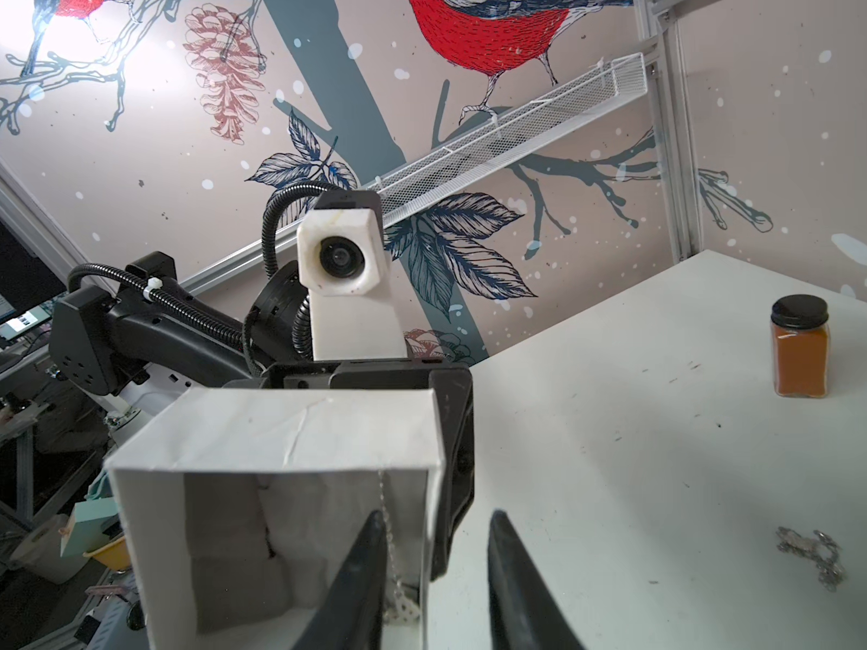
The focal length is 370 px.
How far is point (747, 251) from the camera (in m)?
0.646
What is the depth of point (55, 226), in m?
0.593
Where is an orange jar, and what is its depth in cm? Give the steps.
Location: (797, 312)
Opposite edges: (800, 294), (800, 396)
Size in the image = 396 - 294 = 102 px
Physical size ≈ 11.0 cm
Distance from the camera = focal length × physical size / size in the image = 370 × 11.0 / 102 = 39.9 cm
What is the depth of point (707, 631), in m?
0.302
